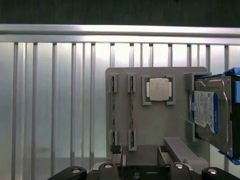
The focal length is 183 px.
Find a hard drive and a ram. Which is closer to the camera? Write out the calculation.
Hard drive: at (212, 111), depth: about 26.7 cm
Ram: at (131, 109), depth: about 36.3 cm
Compare the depths: 26.7 < 36.3
Closer to the camera: hard drive
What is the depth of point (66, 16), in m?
1.21
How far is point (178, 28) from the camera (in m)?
0.38
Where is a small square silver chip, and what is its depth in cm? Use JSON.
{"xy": [158, 90], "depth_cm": 35.6}
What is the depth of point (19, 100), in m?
0.37
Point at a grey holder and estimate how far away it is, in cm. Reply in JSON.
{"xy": [157, 123], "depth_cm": 36.7}
